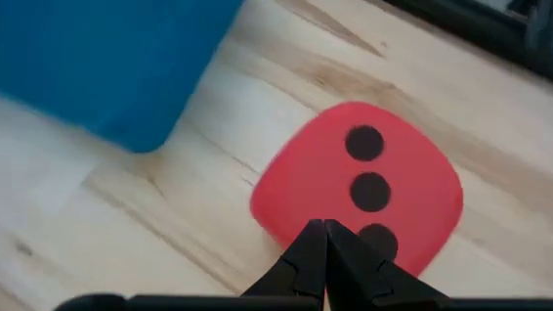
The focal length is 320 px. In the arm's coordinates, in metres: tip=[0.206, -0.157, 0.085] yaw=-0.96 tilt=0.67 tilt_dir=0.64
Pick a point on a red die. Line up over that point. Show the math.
Red die: at (359, 172)
Spot straight below the gripper: (313, 253)
Offset right in the image ≈ 0.017 m
Offset up in the image ≈ 0.027 m
Image right, in the arm's axes = (cos(yaw), sin(yaw)) = (cos(-0.96), sin(-0.96)) = (0.574, -0.819)
Image up, in the arm's axes = (-sin(yaw), cos(yaw)) = (0.819, 0.574)
Move = offset right · image right + offset up · image up = 0.017 · (0.574, -0.819) + 0.027 · (0.819, 0.574) = (0.032, 0.002) m
Target = tip + move = (0.206, -0.157) + (0.032, 0.002) = (0.238, -0.155) m
Distance to move = √(0.032² + 0.002²) = 0.032 m
Lined up before the move (within 0.02 m)? 0.032 ≥ 0.02, so no
